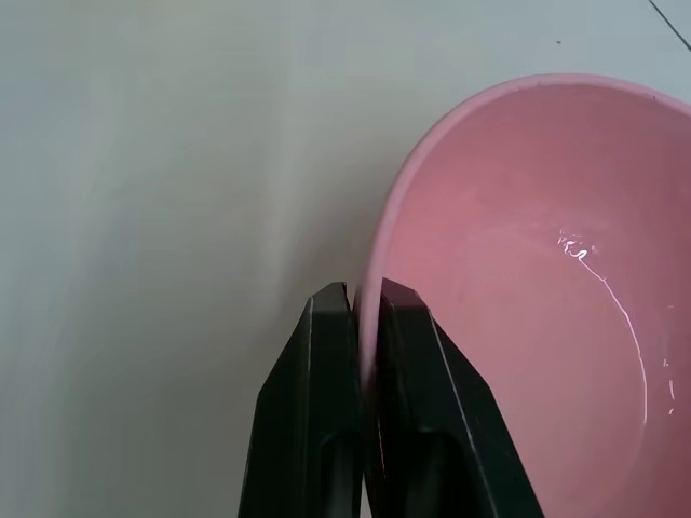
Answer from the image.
<question>how far away is the spot at pixel [252, 297] from the spot at pixel [243, 244]
(Unit: cm)</question>
<answer>1.7 cm.</answer>
<question>how far away is the spot at pixel [525, 204] from the spot at pixel [382, 362]
A: 8.1 cm
B: 5.5 cm
C: 3.8 cm</question>
<answer>A: 8.1 cm</answer>
<question>how far away is the spot at pixel [379, 227] from the spot at pixel [322, 311]
(Unit: cm)</question>
<answer>1.8 cm.</answer>
<question>Estimate the distance between the camera and the spot at pixel [322, 311].
A: 14.3 cm
B: 7.1 cm</question>
<answer>B: 7.1 cm</answer>
<question>What distance is the spot at pixel [525, 204] from the camera at?
A: 1.7 cm
B: 6.5 cm
C: 3.4 cm
D: 12.6 cm</question>
<answer>D: 12.6 cm</answer>
<question>Depth reading at the spot at pixel [252, 297]?
A: 7.0 cm
B: 3.8 cm
C: 13.0 cm
D: 2.1 cm</question>
<answer>C: 13.0 cm</answer>
<question>depth from camera for the spot at pixel [382, 362]
A: 14.5 cm
B: 7.0 cm</question>
<answer>B: 7.0 cm</answer>
